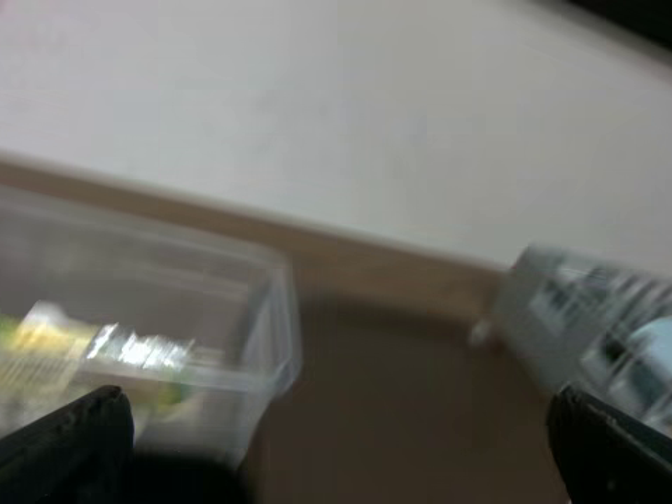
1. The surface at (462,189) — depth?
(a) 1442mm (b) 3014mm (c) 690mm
c
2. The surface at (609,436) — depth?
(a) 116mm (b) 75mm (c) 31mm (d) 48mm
b
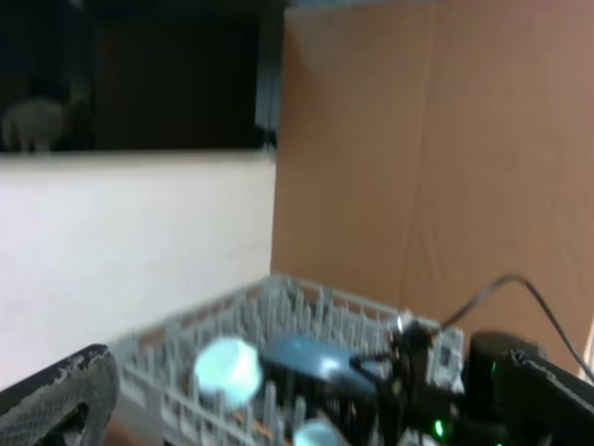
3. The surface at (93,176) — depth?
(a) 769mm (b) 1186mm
a
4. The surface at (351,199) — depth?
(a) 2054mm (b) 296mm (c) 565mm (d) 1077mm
d
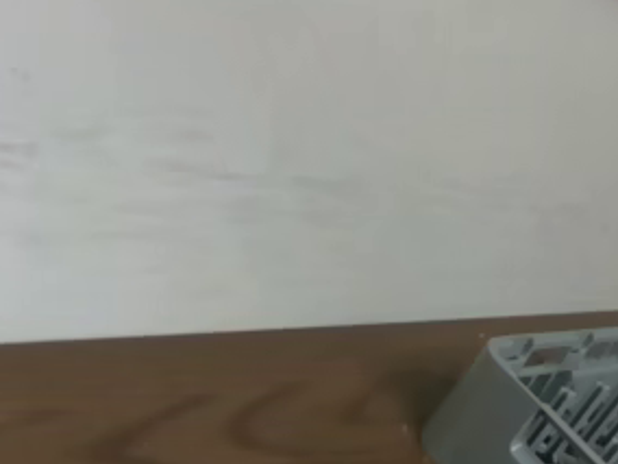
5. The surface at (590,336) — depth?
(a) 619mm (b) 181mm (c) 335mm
a
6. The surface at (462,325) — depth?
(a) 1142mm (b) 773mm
b
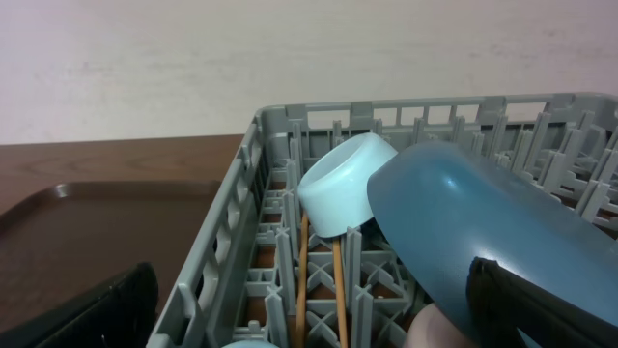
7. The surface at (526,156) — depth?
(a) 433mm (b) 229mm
a
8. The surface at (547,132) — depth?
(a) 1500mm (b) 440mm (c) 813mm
b
